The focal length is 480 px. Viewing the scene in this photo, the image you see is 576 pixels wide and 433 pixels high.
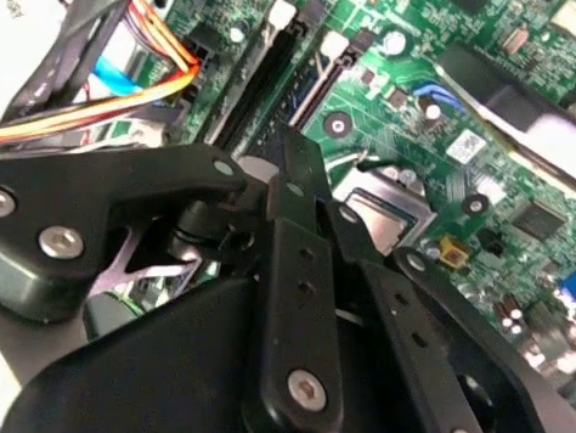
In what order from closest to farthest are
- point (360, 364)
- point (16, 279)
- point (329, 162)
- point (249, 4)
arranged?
point (16, 279) → point (360, 364) → point (249, 4) → point (329, 162)

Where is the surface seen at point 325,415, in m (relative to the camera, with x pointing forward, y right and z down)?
(0.065, 0.005, 0.026)

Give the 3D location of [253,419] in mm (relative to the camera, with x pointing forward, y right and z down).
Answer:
(64, -5, 26)

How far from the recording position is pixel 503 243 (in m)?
0.231

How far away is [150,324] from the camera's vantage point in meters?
0.072

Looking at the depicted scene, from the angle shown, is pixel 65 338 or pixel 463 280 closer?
pixel 65 338

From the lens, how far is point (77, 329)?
0.075 m

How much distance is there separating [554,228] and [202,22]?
0.180 metres

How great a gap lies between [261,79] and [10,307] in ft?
0.441

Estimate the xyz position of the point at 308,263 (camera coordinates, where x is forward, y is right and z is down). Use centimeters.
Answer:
(9.4, 0.4, 0.9)

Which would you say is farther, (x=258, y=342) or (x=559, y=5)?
(x=559, y=5)

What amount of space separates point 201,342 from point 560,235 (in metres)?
0.212

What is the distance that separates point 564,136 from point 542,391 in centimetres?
6.5

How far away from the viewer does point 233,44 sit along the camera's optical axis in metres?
0.179

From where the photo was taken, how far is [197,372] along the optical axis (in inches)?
2.70

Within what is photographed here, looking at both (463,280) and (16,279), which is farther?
(463,280)

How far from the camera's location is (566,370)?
0.770ft

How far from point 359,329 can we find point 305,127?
0.385ft

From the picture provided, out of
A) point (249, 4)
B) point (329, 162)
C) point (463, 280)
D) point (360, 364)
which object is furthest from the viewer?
point (463, 280)

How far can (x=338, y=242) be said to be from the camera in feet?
0.387

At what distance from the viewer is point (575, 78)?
190 millimetres

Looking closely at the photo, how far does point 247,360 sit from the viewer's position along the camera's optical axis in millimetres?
73

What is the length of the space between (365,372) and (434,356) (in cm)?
1.3
